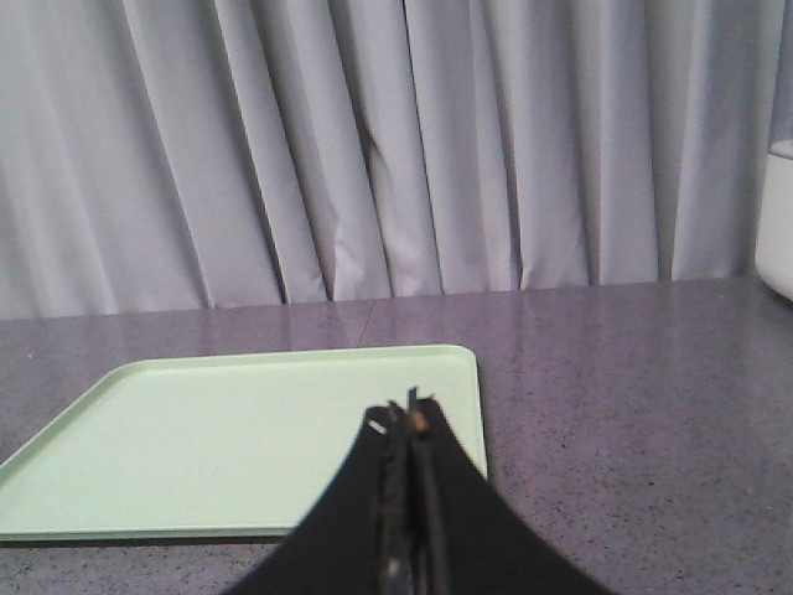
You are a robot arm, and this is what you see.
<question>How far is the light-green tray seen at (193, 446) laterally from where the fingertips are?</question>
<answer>left 16.8 cm</answer>
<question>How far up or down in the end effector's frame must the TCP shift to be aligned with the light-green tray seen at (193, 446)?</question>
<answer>down 23.1 cm</answer>
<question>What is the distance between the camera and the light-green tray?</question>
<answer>50.2 cm</answer>
